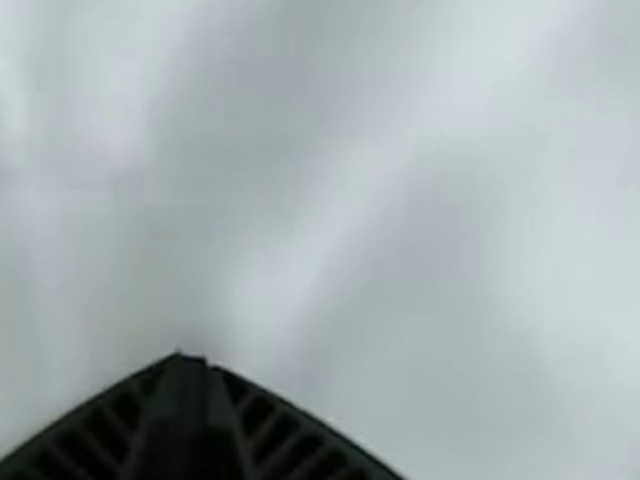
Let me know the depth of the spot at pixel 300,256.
Approx. 12.8cm.
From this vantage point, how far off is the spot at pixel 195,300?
Approx. 12.9cm.
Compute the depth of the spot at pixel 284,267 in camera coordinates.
Approx. 12.9cm.
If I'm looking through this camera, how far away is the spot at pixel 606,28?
Approx. 12.4cm.
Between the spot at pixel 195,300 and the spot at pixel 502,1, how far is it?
Approx. 5.1cm.
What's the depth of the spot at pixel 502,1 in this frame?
Approx. 12.3cm.
